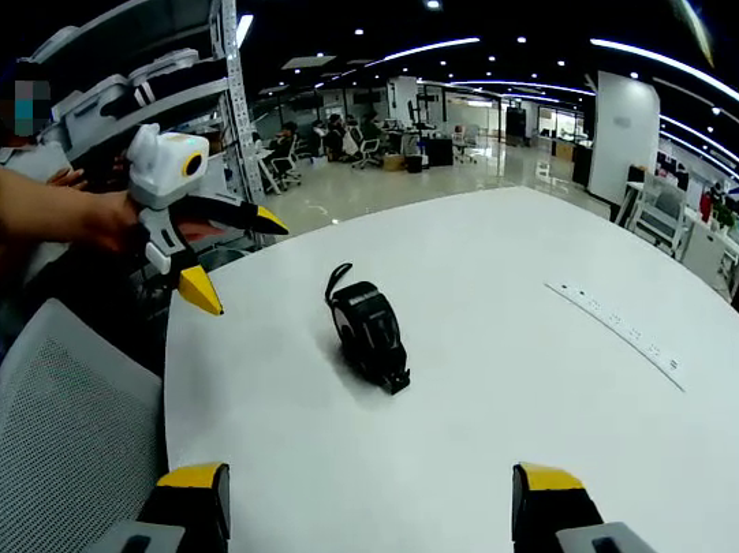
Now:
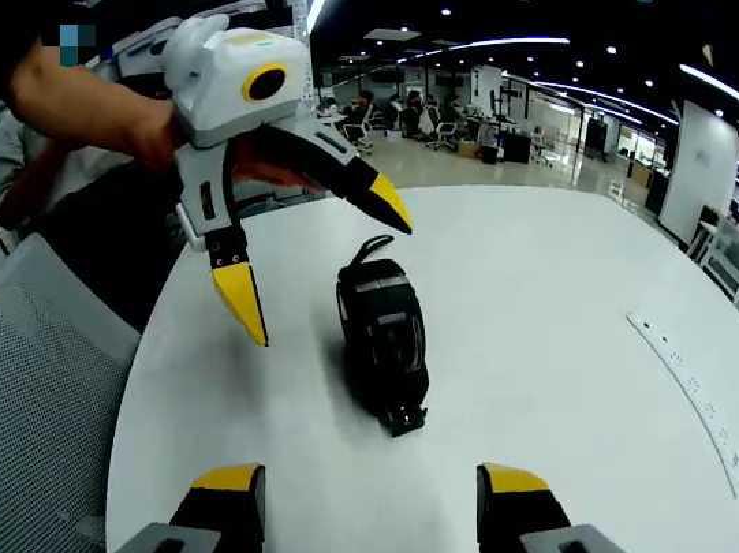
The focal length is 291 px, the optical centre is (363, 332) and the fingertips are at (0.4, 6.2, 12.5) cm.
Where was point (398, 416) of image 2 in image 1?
[392, 379]
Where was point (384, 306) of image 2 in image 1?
[370, 309]
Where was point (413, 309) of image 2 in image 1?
[388, 308]
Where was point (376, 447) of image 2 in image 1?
[381, 404]
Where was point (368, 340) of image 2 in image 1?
[364, 332]
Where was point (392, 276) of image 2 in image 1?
[371, 291]
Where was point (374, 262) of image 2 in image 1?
[356, 284]
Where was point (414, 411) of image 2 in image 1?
[401, 374]
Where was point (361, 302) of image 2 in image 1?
[355, 309]
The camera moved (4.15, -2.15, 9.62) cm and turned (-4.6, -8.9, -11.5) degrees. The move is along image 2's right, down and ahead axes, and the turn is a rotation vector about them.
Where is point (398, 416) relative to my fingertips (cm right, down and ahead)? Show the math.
Same point in image 1: (392, 379)
Lens distortion: small
Corrected for the turn = (392, 379) rotated by (4.6, 8.9, 11.5) degrees = (430, 366)
Parallax in y = 366 - 416 = -50 px
Pixels from centre = 366 - 332 = 34 px
Depth = (focal length * move down - pixels from centre * move ahead) / parallax = (291 * (-2.15) - 34 * 9.62) / (-50) = (-625.65 - 327.08) / (-50) = -952.73 / (-50) = 19.1 cm
Right of the camera ~ 2.4 cm
Down from the camera ~ 5.7 cm
From the fingertips = (right, down, depth) - fingertips = (2.4, 5.7, 19.1) - (0.4, 6.2, 12.5) = (2.0, -0.5, 6.6) cm
Between the fingers? no
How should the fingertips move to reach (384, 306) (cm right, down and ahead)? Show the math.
Same point in image 1: (370, 309)
Lens distortion: small
Corrected for the turn = (370, 309) rotated by (4.6, 8.9, 11.5) degrees = (423, 291)
Parallax in x = 423 - 384 = 39 px
Pixels from centre = 423 - 363 = 60 px
Depth = (focal length * move right - pixels from centre * move ahead) / parallax = (291 * 4.15 - 60 * 9.62) / 39 = (1207.65 - 577.2) / 39 = 630.45 / 39 = 16.2 cm
Right of the camera = (x - centre x) * depth / focal length = (384 - 363) * 16.2 / 291 = 1.2 cm
Down from the camera = (y - centre y) * depth / focal length = (306 - 332) * 16.2 / 291 = -1.4 cm
From the fingertips = (right, down, depth) - fingertips = (1.2, -1.4, 16.2) - (0.4, 6.2, 12.5) = (0.8, -7.6, 3.7) cm
Between the fingers? no
